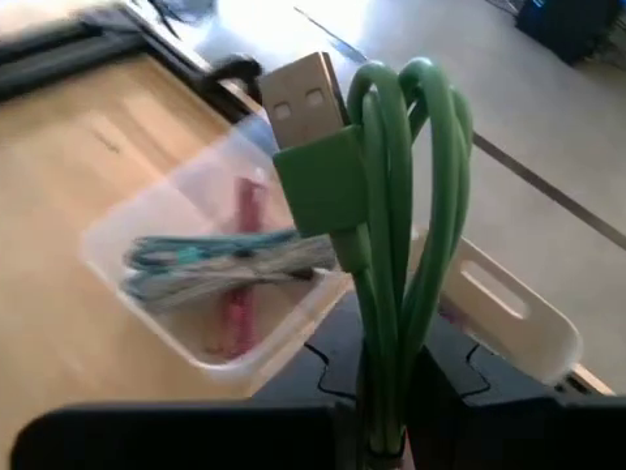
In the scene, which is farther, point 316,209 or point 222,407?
point 316,209

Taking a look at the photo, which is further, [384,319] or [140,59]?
[140,59]

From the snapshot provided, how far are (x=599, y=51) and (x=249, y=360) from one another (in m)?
2.78

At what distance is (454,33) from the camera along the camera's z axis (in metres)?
2.25

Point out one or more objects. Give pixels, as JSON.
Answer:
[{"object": "green USB cable", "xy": [387, 222]}]

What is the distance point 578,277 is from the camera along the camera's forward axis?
1432 millimetres

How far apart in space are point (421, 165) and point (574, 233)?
64.1 cm

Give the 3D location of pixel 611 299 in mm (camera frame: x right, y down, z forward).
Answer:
(1042, 226, 1394)

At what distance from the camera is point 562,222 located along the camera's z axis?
5.158 ft

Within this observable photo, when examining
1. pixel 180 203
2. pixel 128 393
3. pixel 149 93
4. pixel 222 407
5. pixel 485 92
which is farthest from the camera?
pixel 485 92

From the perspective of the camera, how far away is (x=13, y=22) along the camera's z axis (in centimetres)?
51.1

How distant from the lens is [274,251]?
1.090ft

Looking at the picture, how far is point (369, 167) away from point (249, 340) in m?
0.27

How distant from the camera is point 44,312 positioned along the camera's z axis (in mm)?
333

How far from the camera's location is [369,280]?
0.245 feet

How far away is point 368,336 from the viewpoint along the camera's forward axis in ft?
0.25

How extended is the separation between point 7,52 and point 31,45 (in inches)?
1.01

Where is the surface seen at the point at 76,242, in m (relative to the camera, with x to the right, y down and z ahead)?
(-0.199, 0.006, 0.370)
